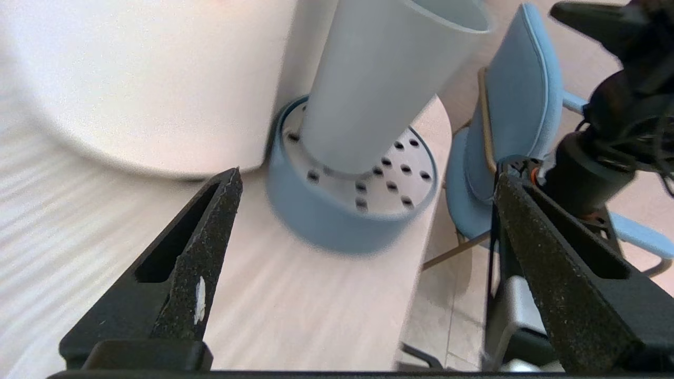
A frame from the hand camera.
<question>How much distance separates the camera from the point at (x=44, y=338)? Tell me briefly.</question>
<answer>16.9 cm or so.</answer>
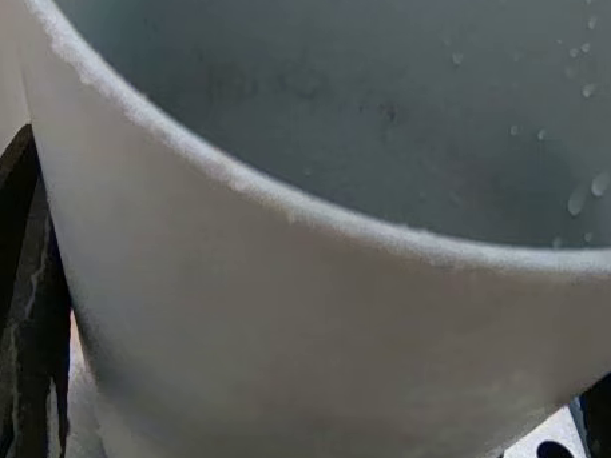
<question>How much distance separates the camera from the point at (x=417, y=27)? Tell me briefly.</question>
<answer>12.4 cm or so.</answer>
